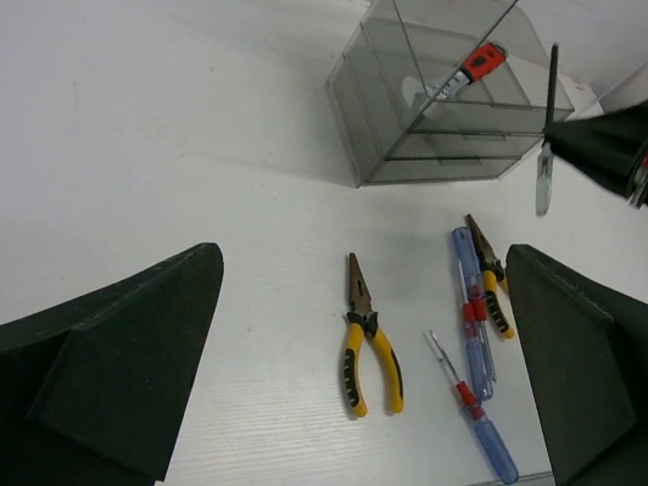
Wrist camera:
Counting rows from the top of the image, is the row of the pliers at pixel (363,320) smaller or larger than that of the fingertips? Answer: larger
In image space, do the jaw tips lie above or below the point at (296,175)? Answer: below
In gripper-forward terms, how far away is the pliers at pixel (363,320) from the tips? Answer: about 122 millimeters
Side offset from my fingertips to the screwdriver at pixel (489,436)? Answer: 112 millimeters right
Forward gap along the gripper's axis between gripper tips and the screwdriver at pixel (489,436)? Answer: about 33 millimeters
